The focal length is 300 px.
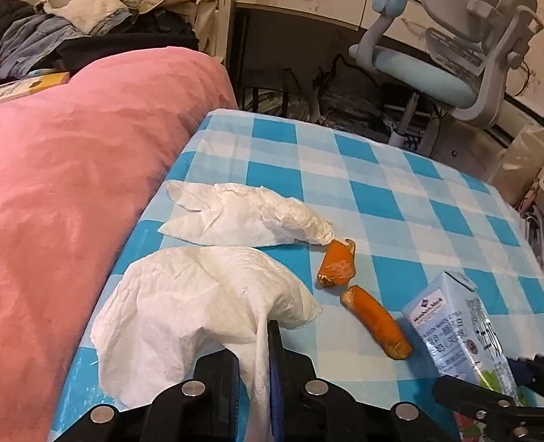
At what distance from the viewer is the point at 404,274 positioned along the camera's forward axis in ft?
0.76

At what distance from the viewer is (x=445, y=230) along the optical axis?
0.29 metres

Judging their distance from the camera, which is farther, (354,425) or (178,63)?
(178,63)

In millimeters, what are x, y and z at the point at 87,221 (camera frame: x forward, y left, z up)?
(187, 134, 3)

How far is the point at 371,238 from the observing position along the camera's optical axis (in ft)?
0.84

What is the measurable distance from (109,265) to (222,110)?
0.29 m

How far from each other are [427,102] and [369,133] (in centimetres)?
37.8

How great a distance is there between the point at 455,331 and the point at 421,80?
0.68m

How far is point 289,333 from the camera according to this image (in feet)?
0.57

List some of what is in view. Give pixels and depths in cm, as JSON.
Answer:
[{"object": "white tissue", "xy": [198, 314], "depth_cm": 9.9}, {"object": "pink quilt", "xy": [11, 242], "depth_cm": 13.6}]

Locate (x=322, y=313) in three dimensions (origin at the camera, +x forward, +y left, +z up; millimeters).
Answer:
(189, -35, -61)

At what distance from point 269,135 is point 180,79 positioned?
17.4 centimetres

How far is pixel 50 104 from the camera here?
25.6 cm

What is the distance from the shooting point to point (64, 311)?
140 millimetres

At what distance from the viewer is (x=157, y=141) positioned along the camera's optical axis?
29.4 centimetres

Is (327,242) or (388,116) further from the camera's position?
(388,116)

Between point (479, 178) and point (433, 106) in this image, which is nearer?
point (479, 178)

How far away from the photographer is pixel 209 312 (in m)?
0.10
